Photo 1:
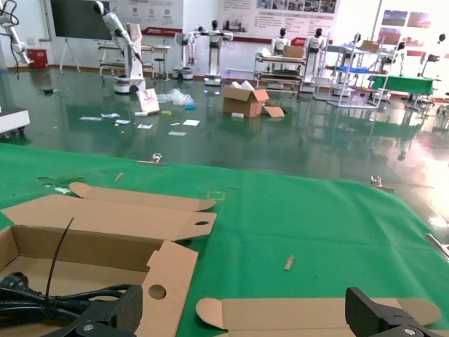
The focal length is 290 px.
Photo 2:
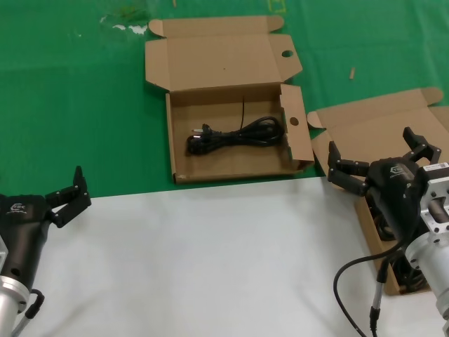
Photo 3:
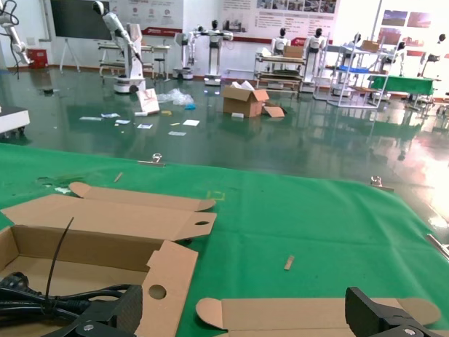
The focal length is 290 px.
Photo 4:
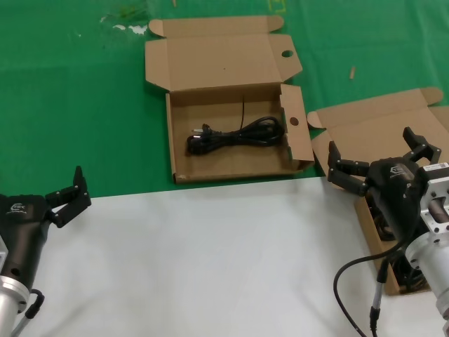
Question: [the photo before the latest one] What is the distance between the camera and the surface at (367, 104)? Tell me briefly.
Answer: Looks like 4.92 metres.

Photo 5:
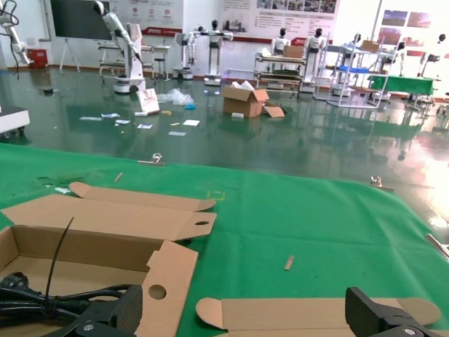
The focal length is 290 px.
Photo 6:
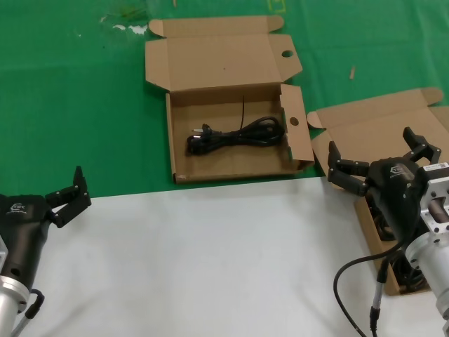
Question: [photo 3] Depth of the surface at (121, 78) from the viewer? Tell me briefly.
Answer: About 4.71 metres from the camera.

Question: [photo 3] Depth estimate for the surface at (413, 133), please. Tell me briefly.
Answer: Depth: 3.83 metres.

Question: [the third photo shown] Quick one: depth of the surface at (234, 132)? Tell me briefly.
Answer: Somewhere near 3.43 metres.

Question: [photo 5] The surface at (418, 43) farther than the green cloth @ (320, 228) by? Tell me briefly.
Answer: Depth difference is 4.35 metres.

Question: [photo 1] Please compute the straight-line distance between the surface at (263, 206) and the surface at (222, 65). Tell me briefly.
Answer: Estimated: 5.44 metres.

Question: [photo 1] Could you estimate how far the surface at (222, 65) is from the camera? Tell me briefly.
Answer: Somewhere near 5.61 metres.

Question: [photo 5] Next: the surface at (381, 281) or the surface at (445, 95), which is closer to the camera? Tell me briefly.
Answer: The surface at (381, 281) is nearer.

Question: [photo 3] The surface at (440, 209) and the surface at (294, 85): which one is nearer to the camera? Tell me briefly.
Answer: Should be the surface at (440, 209).

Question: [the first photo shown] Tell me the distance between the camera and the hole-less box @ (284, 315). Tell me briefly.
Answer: 0.35 metres from the camera.

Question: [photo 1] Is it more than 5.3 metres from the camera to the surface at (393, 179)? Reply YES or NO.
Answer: NO

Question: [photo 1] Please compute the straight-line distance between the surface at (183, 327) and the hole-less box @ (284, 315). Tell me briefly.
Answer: Just about 0.13 metres.

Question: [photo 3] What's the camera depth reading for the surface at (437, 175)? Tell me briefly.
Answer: The camera is 2.62 metres from the surface at (437, 175).

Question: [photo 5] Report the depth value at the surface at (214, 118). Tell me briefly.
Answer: Looks like 3.88 metres.

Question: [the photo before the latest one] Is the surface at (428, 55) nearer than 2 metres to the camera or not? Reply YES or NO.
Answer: NO

